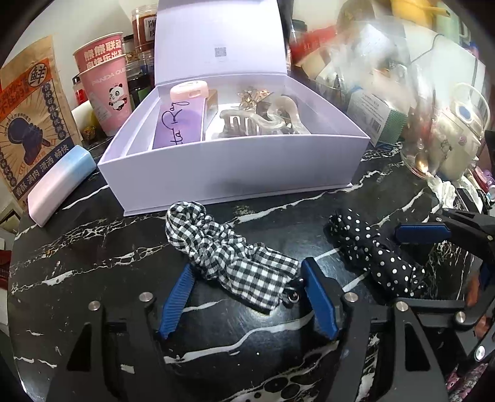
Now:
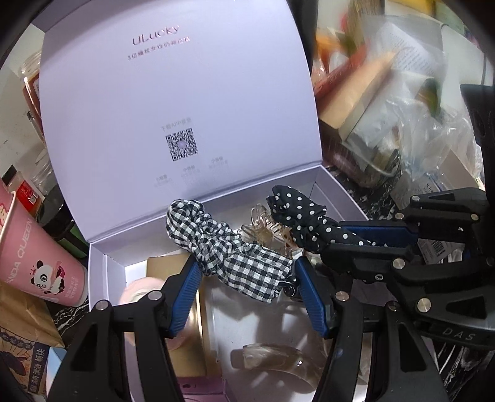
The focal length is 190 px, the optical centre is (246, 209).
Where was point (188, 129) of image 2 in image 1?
[224, 47]
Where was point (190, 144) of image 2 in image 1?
[224, 52]
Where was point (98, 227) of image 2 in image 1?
[166, 77]
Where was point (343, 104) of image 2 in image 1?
[308, 57]
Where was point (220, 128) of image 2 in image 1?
[238, 50]
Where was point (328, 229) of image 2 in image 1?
moved
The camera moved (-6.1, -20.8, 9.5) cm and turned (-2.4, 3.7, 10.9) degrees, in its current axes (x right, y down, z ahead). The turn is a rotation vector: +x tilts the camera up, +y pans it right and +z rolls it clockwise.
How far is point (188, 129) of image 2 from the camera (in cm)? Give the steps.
Same point in image 1: (224, 47)
Lens distortion: too large to triangulate
Depth ≈ 11.6 cm
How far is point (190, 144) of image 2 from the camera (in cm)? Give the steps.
Same point in image 1: (224, 52)
Lens distortion: too large to triangulate
Depth ≈ 12.1 cm
